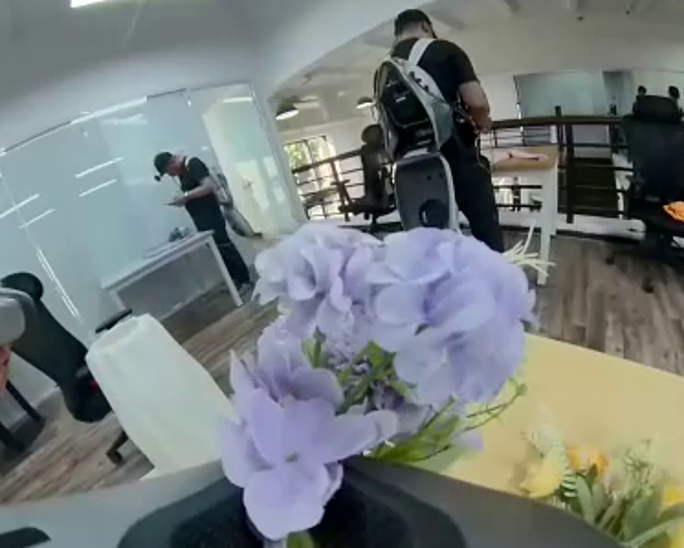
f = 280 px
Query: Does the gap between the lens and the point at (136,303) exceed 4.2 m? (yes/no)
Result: No
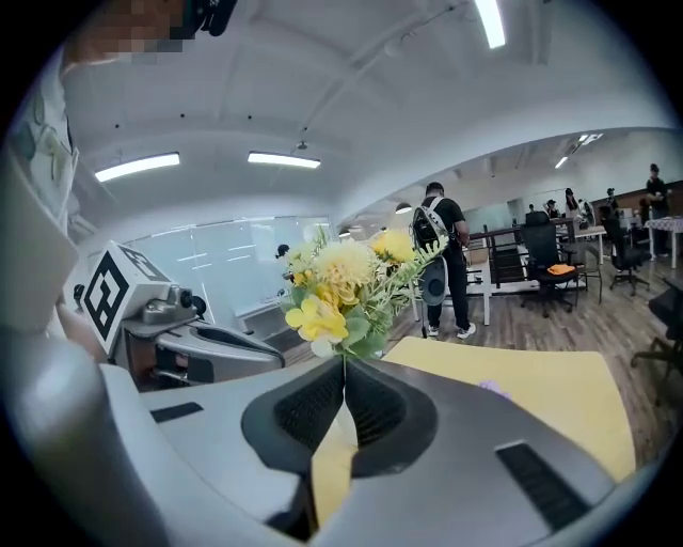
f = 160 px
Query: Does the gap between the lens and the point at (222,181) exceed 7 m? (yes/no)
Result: No
